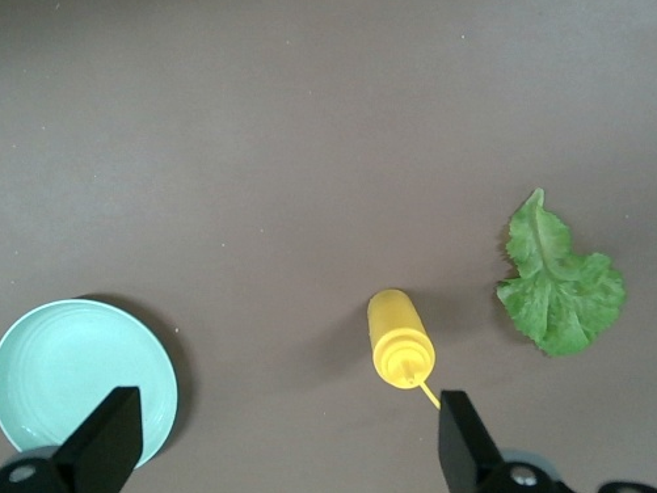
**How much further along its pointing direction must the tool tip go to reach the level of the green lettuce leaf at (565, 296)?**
34.0 centimetres

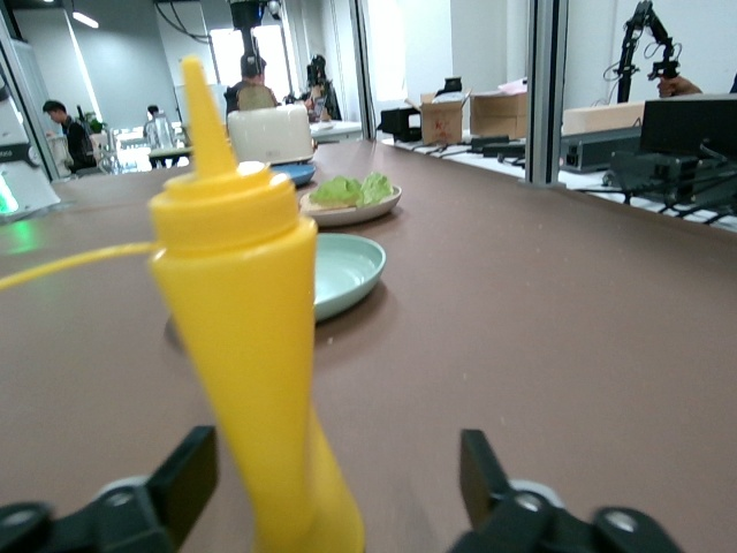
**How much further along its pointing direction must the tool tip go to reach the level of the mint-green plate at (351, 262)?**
29.5 centimetres

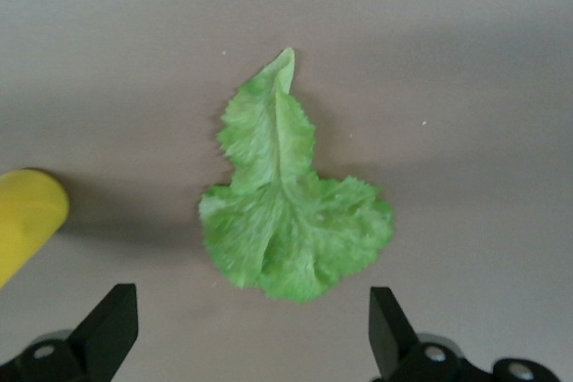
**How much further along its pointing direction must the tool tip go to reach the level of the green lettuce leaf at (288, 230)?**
9.6 centimetres

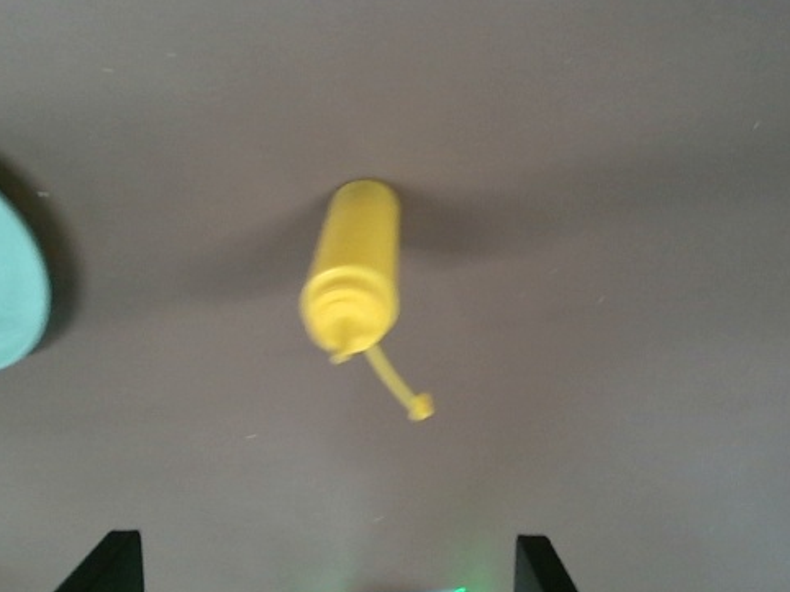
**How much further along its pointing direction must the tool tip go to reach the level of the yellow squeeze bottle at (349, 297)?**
15.5 centimetres

